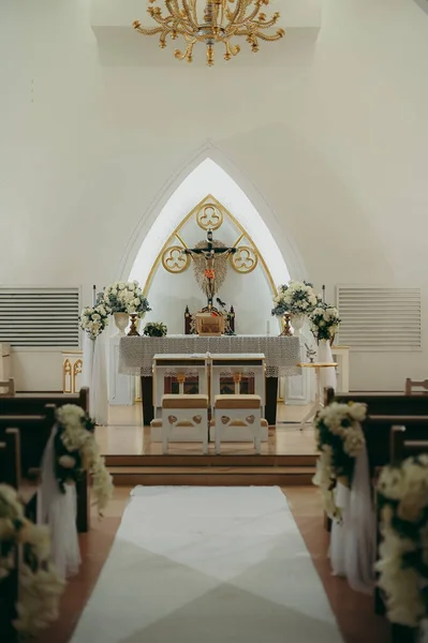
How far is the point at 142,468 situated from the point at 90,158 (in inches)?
232

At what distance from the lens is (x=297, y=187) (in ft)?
38.7

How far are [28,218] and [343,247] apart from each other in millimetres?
4627

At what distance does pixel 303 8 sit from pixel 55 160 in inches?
163

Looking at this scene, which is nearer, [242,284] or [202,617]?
[202,617]

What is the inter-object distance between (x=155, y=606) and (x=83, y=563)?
0.91 metres

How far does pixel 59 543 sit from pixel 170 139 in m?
8.16

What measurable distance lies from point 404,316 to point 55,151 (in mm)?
5672

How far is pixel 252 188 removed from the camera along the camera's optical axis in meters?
11.8

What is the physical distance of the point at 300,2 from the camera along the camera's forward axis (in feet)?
37.3

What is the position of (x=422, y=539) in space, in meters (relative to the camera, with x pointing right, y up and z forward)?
(0.74, -0.78, 2.88)

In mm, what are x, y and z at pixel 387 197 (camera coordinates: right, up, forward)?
(2535, 1807, 11758)

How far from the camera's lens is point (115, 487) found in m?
6.92

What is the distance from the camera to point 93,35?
11.7 metres

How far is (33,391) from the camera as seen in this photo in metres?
11.8

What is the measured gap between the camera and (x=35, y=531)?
3018 millimetres

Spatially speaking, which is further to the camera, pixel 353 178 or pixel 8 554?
pixel 353 178

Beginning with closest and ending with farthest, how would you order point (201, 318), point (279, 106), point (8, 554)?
point (8, 554)
point (201, 318)
point (279, 106)

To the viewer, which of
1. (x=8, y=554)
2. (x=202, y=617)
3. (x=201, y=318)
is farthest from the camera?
(x=201, y=318)

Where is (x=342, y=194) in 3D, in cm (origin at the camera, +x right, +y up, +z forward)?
(188, 185, 1176)

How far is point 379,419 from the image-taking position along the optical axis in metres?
4.67

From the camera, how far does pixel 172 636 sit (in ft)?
12.2

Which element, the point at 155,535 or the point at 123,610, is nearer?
the point at 123,610
